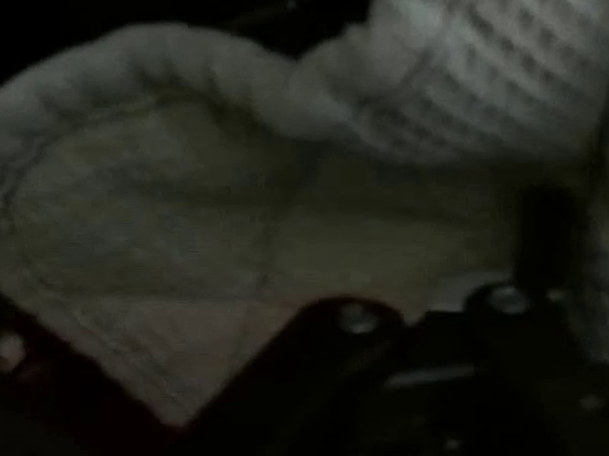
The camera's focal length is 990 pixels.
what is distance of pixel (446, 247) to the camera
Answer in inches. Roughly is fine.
7 in.
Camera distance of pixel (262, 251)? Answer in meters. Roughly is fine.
0.17 m.
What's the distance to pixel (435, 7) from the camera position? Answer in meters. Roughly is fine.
0.13 m.
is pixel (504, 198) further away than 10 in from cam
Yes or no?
No.
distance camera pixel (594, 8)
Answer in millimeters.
130 mm.
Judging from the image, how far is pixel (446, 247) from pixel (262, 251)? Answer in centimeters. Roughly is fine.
3 cm.
